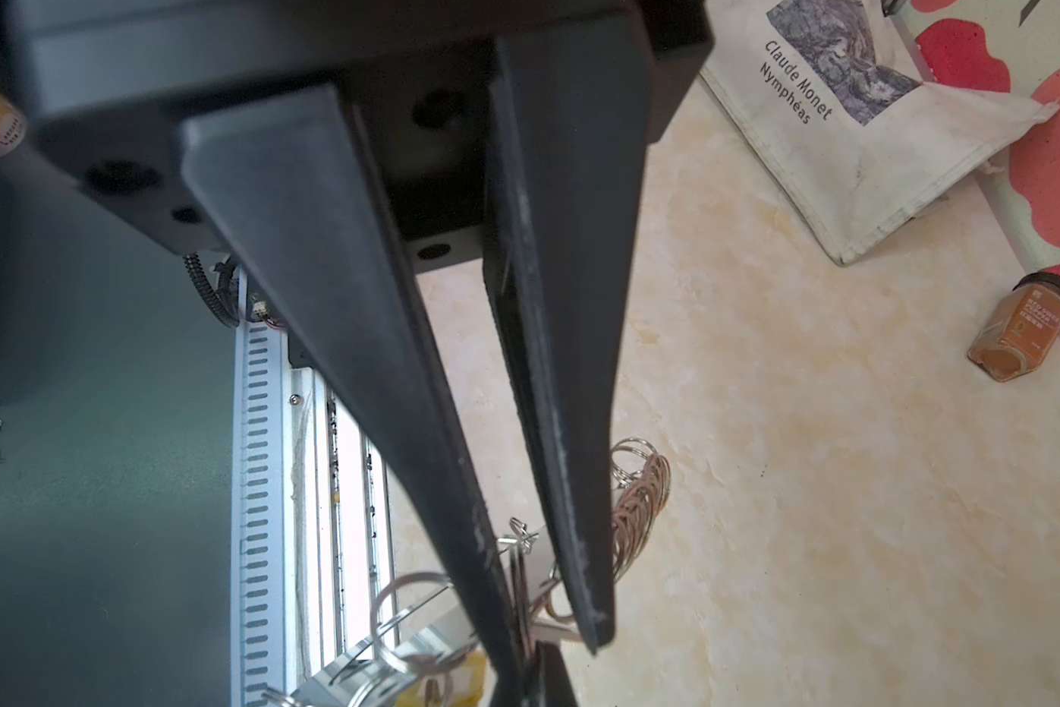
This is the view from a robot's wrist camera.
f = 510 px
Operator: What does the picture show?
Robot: A black two-fingered gripper reaches down among metal rings, with a printed white bag and a small spice jar off to the right.
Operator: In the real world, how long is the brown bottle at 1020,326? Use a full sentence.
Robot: Physically, the brown bottle at 1020,326 is about 116 mm in length.
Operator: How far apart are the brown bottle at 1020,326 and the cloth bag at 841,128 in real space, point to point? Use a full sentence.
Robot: The brown bottle at 1020,326 and the cloth bag at 841,128 sit about 247 mm from each other.
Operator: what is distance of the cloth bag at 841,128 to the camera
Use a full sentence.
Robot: The camera depth at the cloth bag at 841,128 is 524 mm.
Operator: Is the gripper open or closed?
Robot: Partly open
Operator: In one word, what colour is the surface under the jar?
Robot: Beige
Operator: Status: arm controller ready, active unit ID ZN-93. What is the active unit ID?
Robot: The active unit ID is ZN-93.
